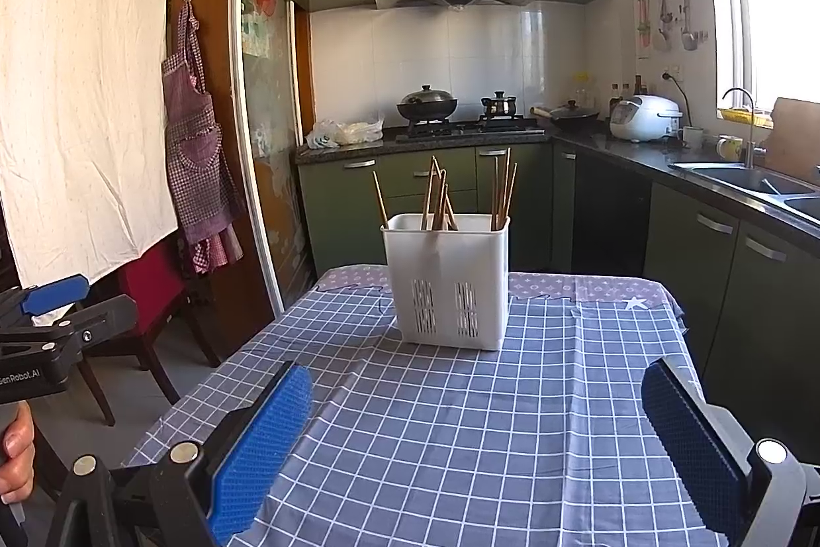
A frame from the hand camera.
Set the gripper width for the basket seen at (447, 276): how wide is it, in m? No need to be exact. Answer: 0.14 m
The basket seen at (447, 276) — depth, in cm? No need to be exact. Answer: 46 cm
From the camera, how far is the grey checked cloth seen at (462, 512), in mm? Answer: 284 mm
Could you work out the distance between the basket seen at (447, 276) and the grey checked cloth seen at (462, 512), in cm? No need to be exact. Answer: 26 cm
